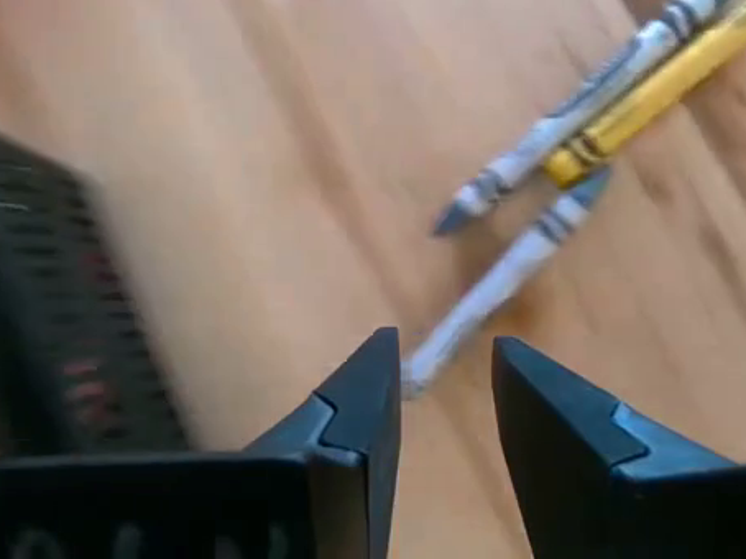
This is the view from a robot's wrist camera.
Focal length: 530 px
Operator: Lateral shift needed to align the end effector with the grey crayon at x=506, y=280? (in cm)
Robot: 1.5 cm right
Operator: How far is the yellow crayon at x=689, y=66 from the end effector fingertips? (in cm)
Robot: 9.1 cm
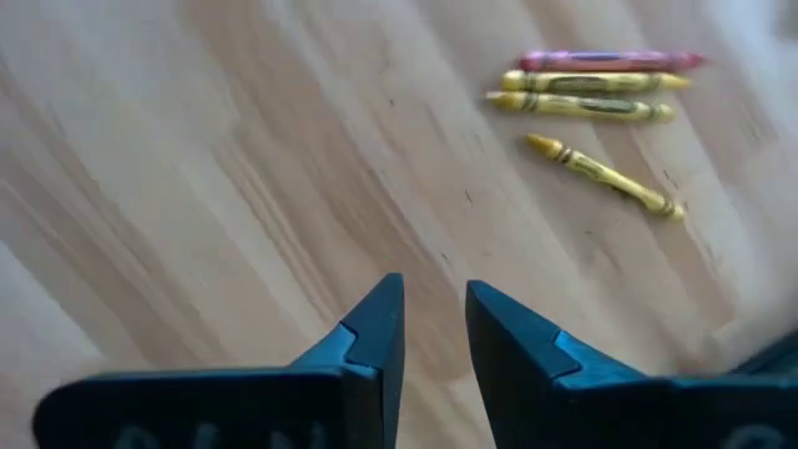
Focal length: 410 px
Operator: Lateral shift needed to align the end effector with the pink crayon at x=609, y=59? (in cm)
Robot: 8.9 cm right
